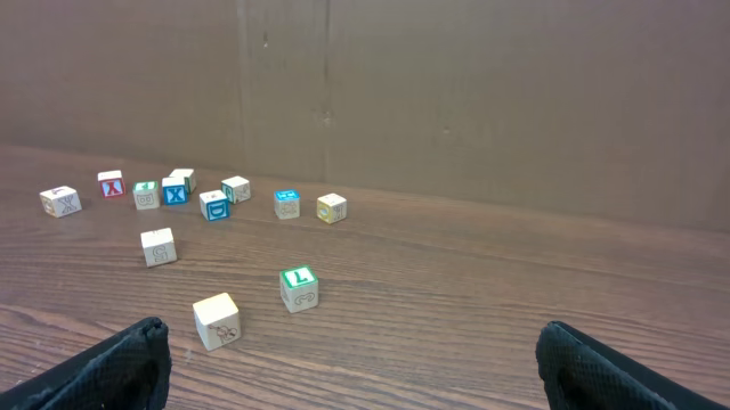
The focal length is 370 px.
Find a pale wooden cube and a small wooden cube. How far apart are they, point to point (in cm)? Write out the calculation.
Pale wooden cube: at (331, 203), depth ≈ 50.9 cm
Small wooden cube: at (59, 198), depth ≈ 48.0 cm
Offset in the image plane ≈ 35.4 cm
Depth offset = 50.9 − 48.0 = 2.9 cm
Total distance = √(offset in the image plane² + depth offset²) = √(35.4² + 2.9²) = 35.5 cm
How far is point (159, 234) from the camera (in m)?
0.41
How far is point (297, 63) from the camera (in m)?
0.57
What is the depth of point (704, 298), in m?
0.42
